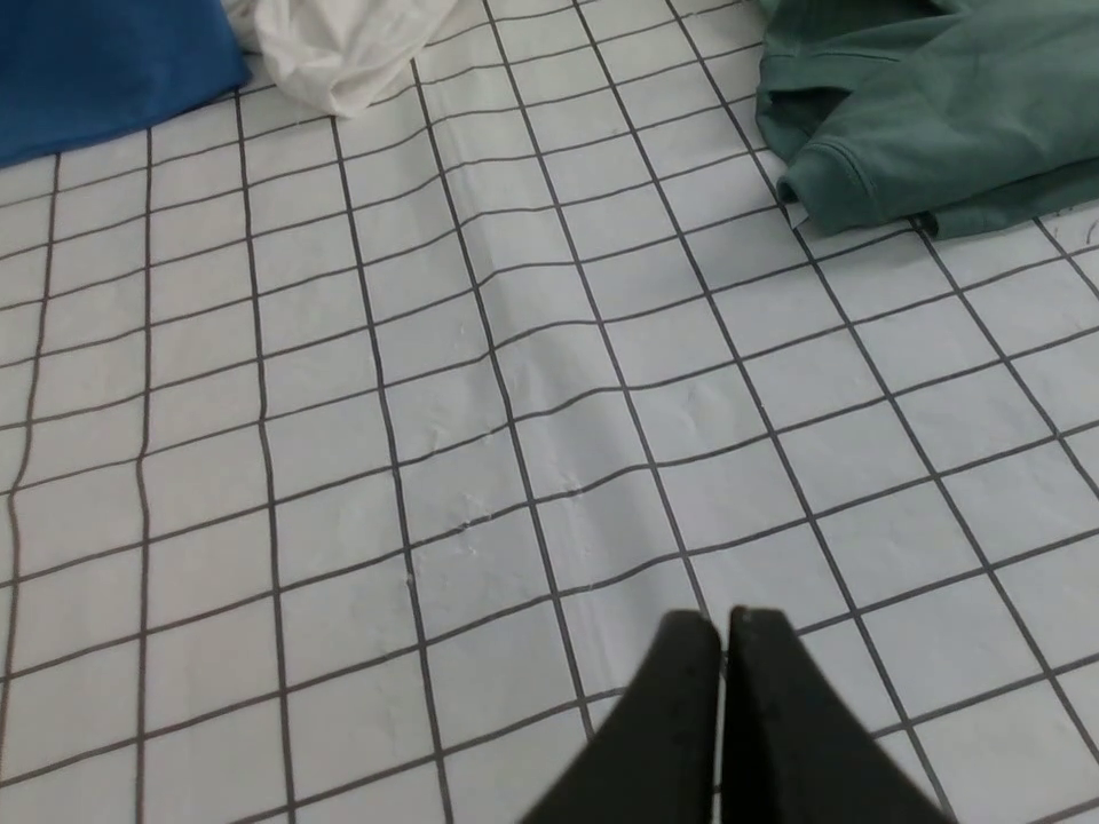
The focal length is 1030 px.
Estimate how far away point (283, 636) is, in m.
0.357
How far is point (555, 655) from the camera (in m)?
0.343
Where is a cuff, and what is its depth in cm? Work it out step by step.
Location: (824, 181)
Edge pixels: (794, 159), (871, 224)
Apparent size = sqrt((871 - 794)**2 + (224 - 159)**2) = 101 px
Physical size ~ 4.2 cm
Distance from the camera = focal length * physical size / apparent size = 1030 * 4.2 / 101 = 42.8 cm
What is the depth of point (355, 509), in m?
0.386
